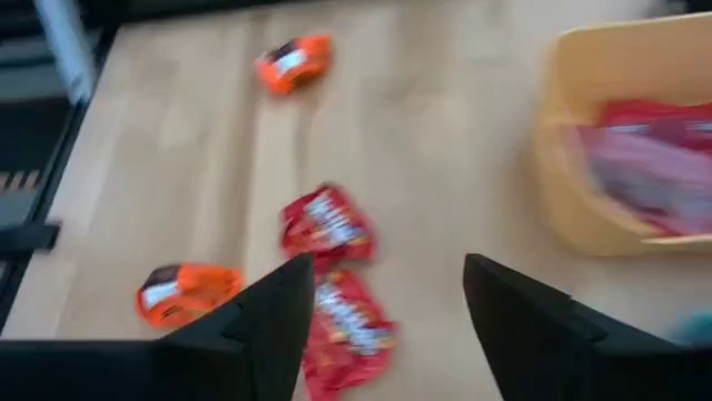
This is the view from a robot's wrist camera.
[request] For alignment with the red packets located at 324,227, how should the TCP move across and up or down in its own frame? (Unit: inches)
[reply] left: 1.3 inches / down: 2.0 inches
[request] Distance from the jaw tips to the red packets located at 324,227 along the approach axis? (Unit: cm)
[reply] 13.7 centimeters
